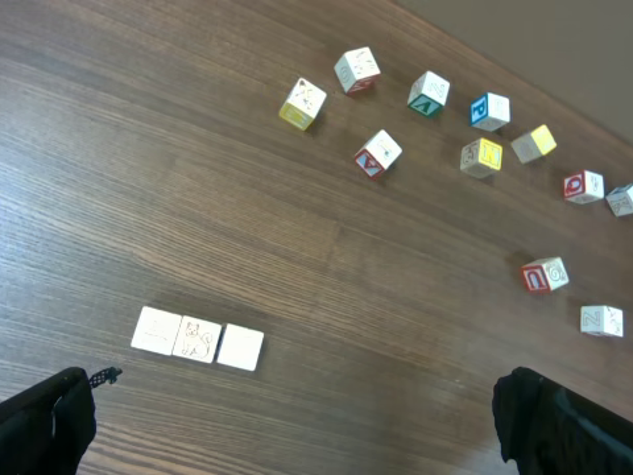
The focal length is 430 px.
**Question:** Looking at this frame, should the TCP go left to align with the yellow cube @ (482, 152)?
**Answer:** No.

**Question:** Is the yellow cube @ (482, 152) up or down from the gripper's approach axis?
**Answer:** Down.

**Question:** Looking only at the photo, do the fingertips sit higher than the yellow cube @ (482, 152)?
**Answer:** No.

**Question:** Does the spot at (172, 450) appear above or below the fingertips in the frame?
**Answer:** Below.

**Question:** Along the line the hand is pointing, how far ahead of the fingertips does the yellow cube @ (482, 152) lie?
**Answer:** 37.7 cm.

